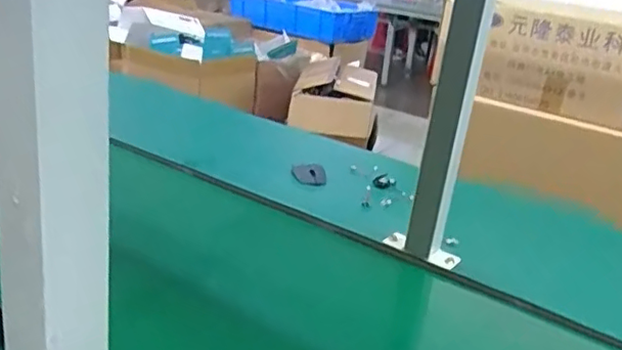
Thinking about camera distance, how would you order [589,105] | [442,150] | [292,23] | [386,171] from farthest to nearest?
[292,23]
[589,105]
[386,171]
[442,150]

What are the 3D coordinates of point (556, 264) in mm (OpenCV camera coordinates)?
(356, 130, 891)

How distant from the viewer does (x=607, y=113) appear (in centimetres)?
128.4

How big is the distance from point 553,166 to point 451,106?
715 millimetres

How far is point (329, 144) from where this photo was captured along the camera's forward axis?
1.194 metres

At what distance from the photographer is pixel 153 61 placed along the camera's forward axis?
2135 mm

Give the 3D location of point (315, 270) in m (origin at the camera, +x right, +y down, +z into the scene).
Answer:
(0.006, 0.129, 0.828)

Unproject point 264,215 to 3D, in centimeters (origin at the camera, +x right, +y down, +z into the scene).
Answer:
(-6.7, 5.8, 88.1)

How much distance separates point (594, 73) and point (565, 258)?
557mm

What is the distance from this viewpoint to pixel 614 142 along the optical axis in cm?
128.5

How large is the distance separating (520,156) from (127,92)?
89.4 centimetres

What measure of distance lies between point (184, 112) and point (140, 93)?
0.481 ft

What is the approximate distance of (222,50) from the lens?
2215 millimetres

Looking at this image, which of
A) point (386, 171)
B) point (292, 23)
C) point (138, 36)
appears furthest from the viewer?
point (292, 23)

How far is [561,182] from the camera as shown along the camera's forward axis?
135.7 cm

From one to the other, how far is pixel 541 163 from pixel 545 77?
190mm

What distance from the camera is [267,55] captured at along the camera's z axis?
2358 mm

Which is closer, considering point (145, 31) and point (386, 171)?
point (386, 171)

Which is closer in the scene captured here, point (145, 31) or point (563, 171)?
point (563, 171)

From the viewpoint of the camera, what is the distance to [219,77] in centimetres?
221.7

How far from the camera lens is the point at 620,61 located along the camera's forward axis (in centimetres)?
124.6

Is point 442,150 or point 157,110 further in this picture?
point 157,110

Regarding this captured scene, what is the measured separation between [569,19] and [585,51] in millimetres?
75
